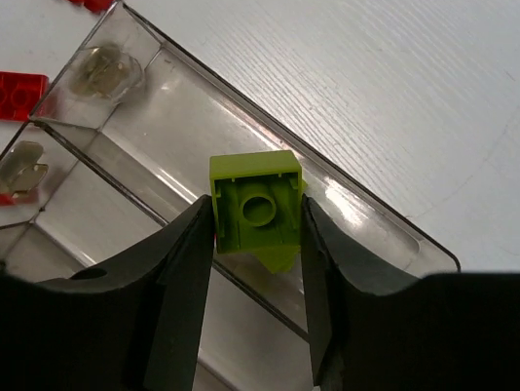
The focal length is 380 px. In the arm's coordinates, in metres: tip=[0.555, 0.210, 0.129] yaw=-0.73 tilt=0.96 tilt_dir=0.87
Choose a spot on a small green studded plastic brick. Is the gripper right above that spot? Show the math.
Small green studded plastic brick: at (256, 186)
Spot straight below the gripper: (258, 205)
Error right in the image ≈ 0.000 m
Error up in the image ≈ 0.007 m
Image right, in the arm's axes = (cos(yaw), sin(yaw)) = (cos(-0.73), sin(-0.73)) = (0.745, -0.667)
Image up, in the arm's axes = (-sin(yaw), cos(yaw)) = (0.667, 0.745)
Move = error right × image right + error up × image up = 0.000 × (0.745, -0.667) + 0.007 × (0.667, 0.745) = (0.005, 0.005) m
Target = tip + move = (0.555, 0.210) + (0.005, 0.005) = (0.560, 0.215) m
Length of the move = √(0.005² + 0.005²) = 0.007 m
Lined up (within 0.02 m)? 0.007 < 0.02, so yes
